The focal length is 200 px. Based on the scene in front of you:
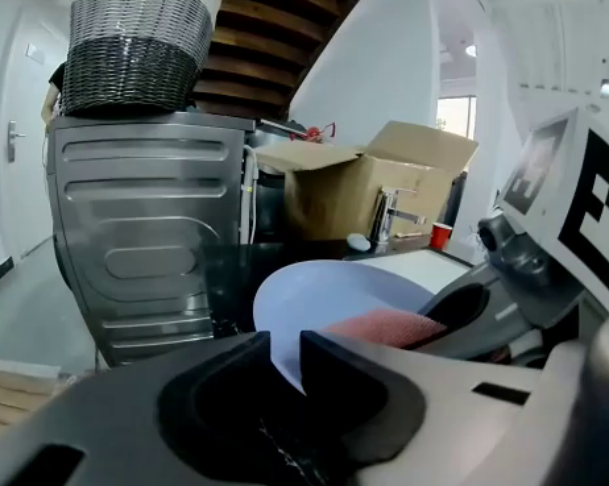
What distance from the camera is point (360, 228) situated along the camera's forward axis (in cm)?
62.1

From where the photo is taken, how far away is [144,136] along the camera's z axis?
0.34 m

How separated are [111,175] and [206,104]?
2.06 m

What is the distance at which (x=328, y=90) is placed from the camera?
1526 millimetres

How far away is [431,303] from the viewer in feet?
0.50

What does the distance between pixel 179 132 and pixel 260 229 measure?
45.40 inches

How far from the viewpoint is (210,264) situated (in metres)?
0.33

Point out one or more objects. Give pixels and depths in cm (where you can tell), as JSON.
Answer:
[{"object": "woven basket", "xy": [141, 25]}, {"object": "cloth", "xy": [389, 328], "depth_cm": 13.3}]

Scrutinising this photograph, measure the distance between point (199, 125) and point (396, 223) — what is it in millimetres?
679

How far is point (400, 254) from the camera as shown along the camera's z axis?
0.56m

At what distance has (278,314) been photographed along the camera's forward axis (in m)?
0.22

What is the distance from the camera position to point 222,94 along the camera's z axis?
5.340ft

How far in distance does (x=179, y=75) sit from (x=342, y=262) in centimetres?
52.9

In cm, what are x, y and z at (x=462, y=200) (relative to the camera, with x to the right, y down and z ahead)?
(143.3, -37.0, 155.3)

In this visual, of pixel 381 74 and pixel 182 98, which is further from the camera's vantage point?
pixel 381 74

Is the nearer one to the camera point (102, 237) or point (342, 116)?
point (102, 237)

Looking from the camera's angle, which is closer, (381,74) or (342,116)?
(381,74)

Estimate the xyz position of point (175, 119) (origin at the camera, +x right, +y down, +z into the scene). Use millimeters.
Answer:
(-294, -290, 360)
